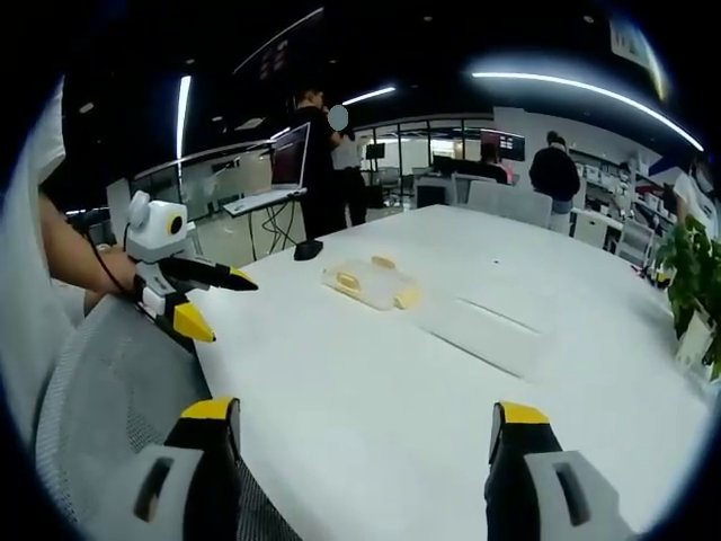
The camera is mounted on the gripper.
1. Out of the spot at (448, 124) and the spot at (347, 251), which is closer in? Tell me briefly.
Pretty sure it's the spot at (347, 251).
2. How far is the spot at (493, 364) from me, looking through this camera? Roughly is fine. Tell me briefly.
Estimated at 24 centimetres.
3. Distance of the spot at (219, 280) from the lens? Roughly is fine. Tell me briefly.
About 27 centimetres.
